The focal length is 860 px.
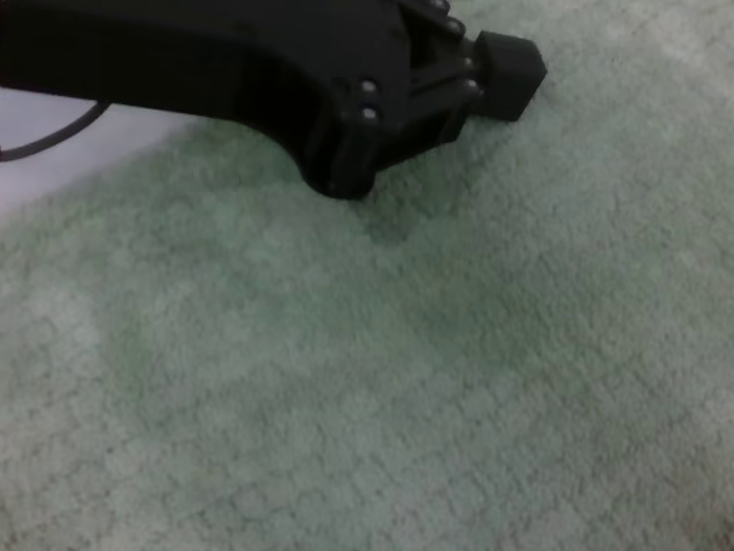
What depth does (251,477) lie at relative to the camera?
0.22 metres

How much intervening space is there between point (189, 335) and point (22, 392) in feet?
0.15

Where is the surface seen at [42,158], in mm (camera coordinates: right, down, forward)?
(-100, -36, 272)

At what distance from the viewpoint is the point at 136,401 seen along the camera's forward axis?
234 millimetres

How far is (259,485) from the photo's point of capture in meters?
0.22

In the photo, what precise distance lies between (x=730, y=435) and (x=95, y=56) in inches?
7.03

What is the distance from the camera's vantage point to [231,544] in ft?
0.71

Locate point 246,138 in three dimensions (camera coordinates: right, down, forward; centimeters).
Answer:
(-3.8, -4.3, 27.1)

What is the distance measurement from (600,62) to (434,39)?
2.65 inches

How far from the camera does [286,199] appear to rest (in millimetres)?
260

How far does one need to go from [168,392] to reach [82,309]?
37mm

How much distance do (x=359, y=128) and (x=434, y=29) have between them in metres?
0.05

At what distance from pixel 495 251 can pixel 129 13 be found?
0.12m

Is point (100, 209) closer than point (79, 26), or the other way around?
point (79, 26)

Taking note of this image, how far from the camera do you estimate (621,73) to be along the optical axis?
274mm

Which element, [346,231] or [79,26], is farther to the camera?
[346,231]

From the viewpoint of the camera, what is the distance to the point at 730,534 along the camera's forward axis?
0.21 meters

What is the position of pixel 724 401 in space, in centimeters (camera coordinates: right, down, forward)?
(9.3, 3.3, 22.5)

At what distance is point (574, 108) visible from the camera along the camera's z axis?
0.27m

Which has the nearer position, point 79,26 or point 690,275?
point 79,26

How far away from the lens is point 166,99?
0.680 ft
